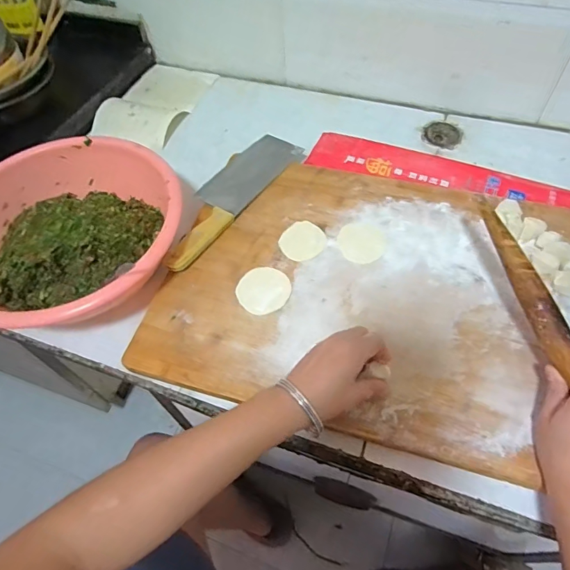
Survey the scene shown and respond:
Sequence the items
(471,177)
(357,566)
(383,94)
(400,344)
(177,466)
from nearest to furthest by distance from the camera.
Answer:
(177,466) < (400,344) < (471,177) < (383,94) < (357,566)

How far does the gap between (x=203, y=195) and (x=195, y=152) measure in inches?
5.08

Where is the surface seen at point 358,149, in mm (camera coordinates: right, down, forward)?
(119, -220, 686)

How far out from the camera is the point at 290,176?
24.75 inches

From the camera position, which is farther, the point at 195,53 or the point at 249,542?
the point at 249,542

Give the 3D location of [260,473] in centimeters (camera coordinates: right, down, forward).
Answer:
(-6.0, 45.6, 102.5)

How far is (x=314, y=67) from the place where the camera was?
29.90 inches

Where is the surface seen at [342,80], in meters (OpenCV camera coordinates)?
(0.105, -0.372, 0.769)

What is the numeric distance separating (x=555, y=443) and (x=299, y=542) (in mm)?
802

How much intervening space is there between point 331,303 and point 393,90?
0.47m

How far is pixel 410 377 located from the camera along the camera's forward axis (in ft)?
1.49

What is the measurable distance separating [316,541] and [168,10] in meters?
1.17

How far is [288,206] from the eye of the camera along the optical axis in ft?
1.97

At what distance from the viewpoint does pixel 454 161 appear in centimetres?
67.1

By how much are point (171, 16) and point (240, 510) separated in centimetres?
106.0

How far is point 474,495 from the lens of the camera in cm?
41.4

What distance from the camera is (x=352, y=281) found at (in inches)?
20.54

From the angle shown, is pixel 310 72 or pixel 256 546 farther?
pixel 256 546

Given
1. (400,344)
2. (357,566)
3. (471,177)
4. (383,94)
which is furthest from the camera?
(357,566)

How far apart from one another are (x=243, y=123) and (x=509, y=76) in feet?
1.45

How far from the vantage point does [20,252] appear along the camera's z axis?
526mm

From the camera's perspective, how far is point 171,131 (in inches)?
28.48

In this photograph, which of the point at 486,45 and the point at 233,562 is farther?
the point at 233,562
